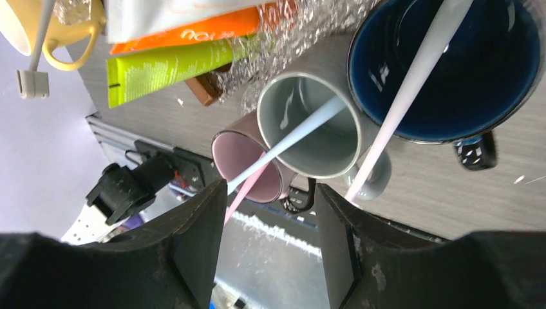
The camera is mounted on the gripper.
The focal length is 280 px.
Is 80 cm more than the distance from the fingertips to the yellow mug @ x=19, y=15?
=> yes
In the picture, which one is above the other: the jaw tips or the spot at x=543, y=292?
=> the jaw tips
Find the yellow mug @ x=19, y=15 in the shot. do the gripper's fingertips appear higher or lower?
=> lower
